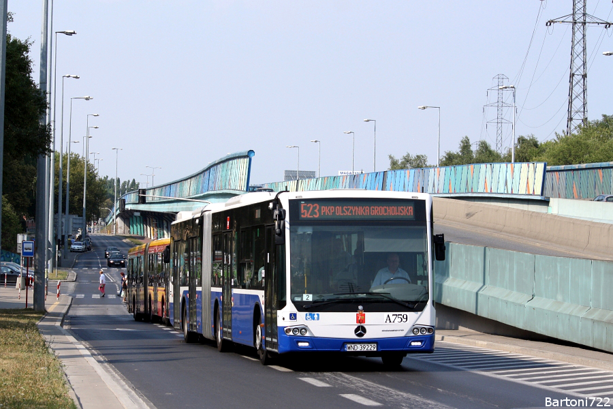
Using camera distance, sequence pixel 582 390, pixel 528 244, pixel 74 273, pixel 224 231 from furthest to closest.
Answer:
pixel 74 273 > pixel 528 244 > pixel 224 231 > pixel 582 390

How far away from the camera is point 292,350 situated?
13.2m

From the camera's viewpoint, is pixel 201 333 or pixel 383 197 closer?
pixel 383 197

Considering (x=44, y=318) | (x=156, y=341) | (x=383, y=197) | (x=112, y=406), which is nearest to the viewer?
(x=112, y=406)

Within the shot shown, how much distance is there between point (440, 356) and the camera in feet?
56.4

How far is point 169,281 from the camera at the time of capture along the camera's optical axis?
26406mm

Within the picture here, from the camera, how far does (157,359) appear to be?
16.5 meters

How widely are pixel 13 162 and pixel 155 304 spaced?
16.1 metres

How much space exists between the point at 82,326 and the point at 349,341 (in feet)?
59.3

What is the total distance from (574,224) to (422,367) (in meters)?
25.5

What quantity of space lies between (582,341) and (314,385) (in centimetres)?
768

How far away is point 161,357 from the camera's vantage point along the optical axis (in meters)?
17.0

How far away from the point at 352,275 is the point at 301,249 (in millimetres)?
879

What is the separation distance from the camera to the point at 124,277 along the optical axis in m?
51.3

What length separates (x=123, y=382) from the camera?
1227cm

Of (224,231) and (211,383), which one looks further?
(224,231)

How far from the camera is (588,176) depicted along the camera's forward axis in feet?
154

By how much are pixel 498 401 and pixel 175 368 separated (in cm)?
621

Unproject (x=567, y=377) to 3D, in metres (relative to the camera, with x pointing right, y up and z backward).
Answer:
(3.91, -2.59, -13.22)

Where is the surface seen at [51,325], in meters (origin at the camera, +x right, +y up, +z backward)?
(-7.42, -3.52, -25.69)

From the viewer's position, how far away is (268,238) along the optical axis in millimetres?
14398

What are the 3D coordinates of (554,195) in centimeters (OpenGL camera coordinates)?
(1392, 48, -4962)

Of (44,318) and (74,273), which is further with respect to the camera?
(74,273)
